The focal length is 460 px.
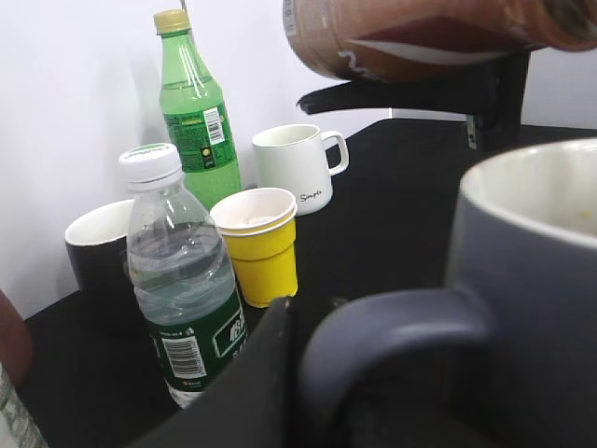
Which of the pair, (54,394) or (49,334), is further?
(49,334)

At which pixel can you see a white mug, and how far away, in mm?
[294,167], 511 mm

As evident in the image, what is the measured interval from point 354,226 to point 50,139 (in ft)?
0.984

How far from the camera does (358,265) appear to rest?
0.413m

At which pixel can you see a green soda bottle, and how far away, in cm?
(197, 106), 42.8 cm

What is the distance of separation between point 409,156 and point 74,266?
43.7cm

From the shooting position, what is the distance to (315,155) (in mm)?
517

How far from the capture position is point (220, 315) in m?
0.271

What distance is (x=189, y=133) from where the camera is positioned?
433mm

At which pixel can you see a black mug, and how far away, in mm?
[98, 253], 354 mm

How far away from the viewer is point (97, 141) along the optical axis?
0.453 meters

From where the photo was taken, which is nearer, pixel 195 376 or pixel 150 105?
pixel 195 376

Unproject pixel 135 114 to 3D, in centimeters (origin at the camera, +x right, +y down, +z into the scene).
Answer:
(-16.9, -9.7, 47.8)

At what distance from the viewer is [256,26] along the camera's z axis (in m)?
0.579

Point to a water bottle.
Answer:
(182, 290)

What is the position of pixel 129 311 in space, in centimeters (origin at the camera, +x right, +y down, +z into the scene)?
(-13.4, 8.2, 36.5)

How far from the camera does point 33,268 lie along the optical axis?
42.5 cm

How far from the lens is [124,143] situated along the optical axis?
47.4 centimetres

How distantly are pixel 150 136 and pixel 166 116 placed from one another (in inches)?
2.67

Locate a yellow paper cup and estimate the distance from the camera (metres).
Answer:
(259, 245), 0.353 metres

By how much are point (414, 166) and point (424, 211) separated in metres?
0.125

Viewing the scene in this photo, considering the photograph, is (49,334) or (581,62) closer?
(49,334)
